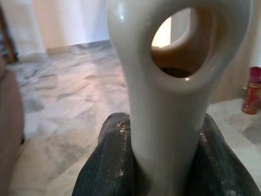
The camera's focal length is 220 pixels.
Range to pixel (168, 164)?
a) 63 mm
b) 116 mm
a) 63 mm
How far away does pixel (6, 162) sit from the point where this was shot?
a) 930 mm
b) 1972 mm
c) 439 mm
a) 930 mm
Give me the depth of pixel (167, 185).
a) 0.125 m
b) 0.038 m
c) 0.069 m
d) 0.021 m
c) 0.069 m
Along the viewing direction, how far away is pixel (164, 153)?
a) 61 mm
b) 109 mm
a) 61 mm
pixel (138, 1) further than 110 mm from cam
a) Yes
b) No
b) No
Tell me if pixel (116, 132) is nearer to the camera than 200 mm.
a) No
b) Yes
b) Yes
